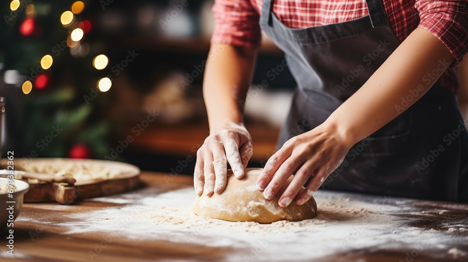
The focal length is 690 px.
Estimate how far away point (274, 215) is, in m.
1.318
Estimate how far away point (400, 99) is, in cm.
130.8
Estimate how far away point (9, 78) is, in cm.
185.4
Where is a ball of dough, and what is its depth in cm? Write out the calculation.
Pixel: (250, 203)
Edges: (195, 199), (316, 207)
Apparent size = sqrt((316 - 195)^2 + (207 - 199)^2) = 121 px
Real size ≈ 23.5 cm
Depth = focal length * real size / apparent size = 690 * 23.5 / 121 = 134.0 cm
